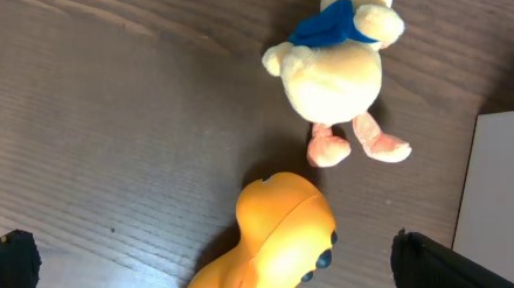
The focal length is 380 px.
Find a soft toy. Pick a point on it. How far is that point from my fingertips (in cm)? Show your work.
Where the fingertips would meet: at (207, 252), depth ≈ 9.5 cm
Soft toy: at (326, 64), depth ≈ 24.1 cm
Ahead = object depth - fingertip depth = 24.1 - 9.5 = 14.6 cm
Right of the fingertips ≈ 7.4 cm
Down from the fingertips ≈ -6.8 cm
Distance = sqrt(ahead^2 + right^2 + down^2) = sqrt(14.6^2 + 7.4^2 + (-6.8)^2) = 17.7 cm
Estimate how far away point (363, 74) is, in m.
0.242
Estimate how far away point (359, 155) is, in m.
0.298
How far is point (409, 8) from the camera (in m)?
0.307
